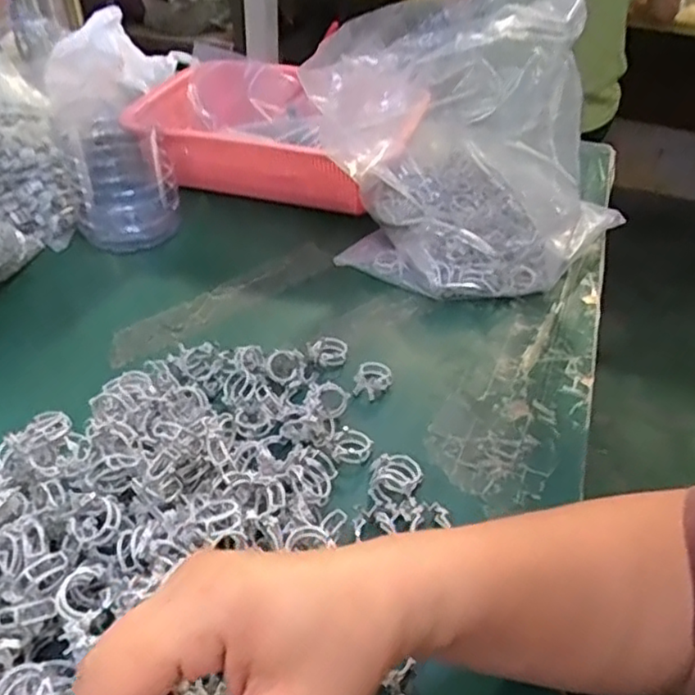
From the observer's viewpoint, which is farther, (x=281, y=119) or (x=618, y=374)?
(x=618, y=374)

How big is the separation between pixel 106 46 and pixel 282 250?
317mm

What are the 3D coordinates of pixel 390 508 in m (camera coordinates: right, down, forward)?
(0.026, 0.098, 0.399)

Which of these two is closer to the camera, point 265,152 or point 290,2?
point 265,152

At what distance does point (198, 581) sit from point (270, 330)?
13.59 inches

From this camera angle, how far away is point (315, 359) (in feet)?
1.633

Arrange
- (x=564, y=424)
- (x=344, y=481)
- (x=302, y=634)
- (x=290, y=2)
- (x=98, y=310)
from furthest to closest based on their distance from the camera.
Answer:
(x=290, y=2) → (x=98, y=310) → (x=564, y=424) → (x=344, y=481) → (x=302, y=634)

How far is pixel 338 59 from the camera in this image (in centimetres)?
53.2

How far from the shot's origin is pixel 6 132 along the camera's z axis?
2.011 feet

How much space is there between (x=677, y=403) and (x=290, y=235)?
1.218m

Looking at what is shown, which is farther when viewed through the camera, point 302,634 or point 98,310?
point 98,310

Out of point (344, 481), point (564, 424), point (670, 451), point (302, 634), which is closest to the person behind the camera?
point (302, 634)

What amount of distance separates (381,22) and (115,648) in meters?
0.523

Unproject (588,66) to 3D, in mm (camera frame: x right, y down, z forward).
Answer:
(446, -521, 1211)

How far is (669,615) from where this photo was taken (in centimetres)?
28.1

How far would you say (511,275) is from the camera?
0.566m

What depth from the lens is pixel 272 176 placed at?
636 mm

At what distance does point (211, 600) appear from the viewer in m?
0.197

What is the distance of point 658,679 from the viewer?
29.3 cm

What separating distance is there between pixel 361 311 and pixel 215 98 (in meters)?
0.386

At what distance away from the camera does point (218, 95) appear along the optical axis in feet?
2.538

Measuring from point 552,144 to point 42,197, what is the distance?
0.468 metres

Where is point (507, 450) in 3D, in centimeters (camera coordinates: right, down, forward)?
(10.7, 6.9, 44.0)
